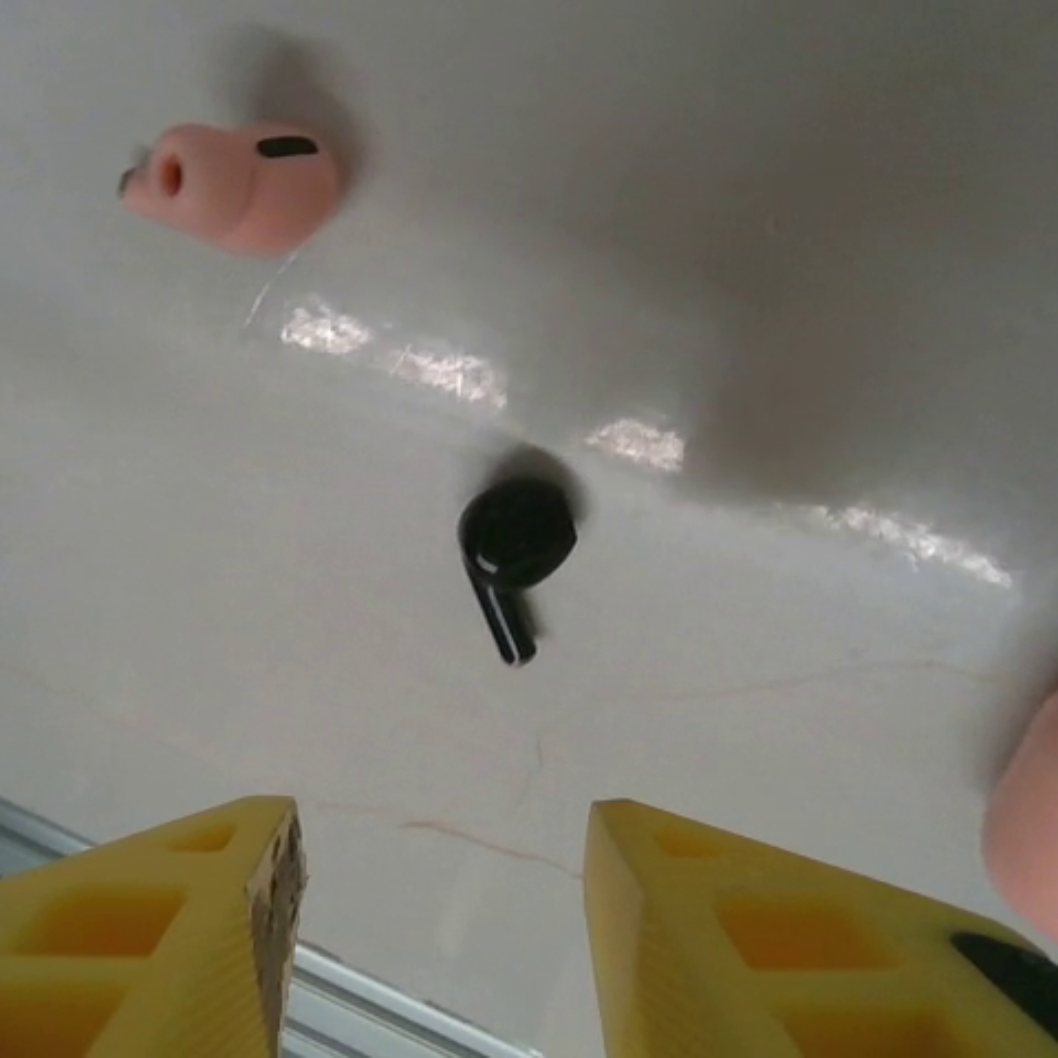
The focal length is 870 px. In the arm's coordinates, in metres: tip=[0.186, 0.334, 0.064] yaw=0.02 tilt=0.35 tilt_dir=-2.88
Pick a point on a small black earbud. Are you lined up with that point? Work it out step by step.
Small black earbud: at (516, 530)
Going straight down, the gripper lands at: (548, 594)
Offset right in the picture: about -0.004 m
Offset up in the picture: about 0.015 m
Picture right, in the arm's axes = (cos(yaw), sin(yaw)) = (cos(0.02), sin(0.02)) = (1.000, 0.020)
Picture up, in the arm's axes = (-sin(yaw), cos(yaw)) = (-0.020, 1.000)
Move = offset right * picture right + offset up * picture up = -0.004 * (1.000, 0.020) + 0.015 * (-0.020, 1.000) = (-0.004, 0.015) m
New position = tip + move = (0.186, 0.334) + (-0.004, 0.015) = (0.182, 0.349) m
Length of the move = sqrt((-0.004)^2 + 0.015^2) = 0.016 m
Lined up (within 0.02 m)? 0.016 < 0.02, so yes
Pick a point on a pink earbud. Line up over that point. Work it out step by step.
Pink earbud: at (252, 188)
Going straight down, the gripper lands at: (548, 594)
Offset right in the picture: about -0.036 m
Offset up in the picture: about 0.059 m
Picture right, in the arm's axes = (cos(yaw), sin(yaw)) = (cos(0.02), sin(0.02)) = (1.000, 0.020)
Picture up, in the arm's axes = (-sin(yaw), cos(yaw)) = (-0.020, 1.000)
Move = offset right * picture right + offset up * picture up = -0.036 * (1.000, 0.020) + 0.059 * (-0.020, 1.000) = (-0.037, 0.058) m
New position = tip + move = (0.186, 0.334) + (-0.037, 0.058) = (0.149, 0.392) m
Length of the move = sqrt((-0.037)^2 + 0.058^2) = 0.069 m
Lined up already (within 0.02 m)? 0.069 >= 0.02, so no
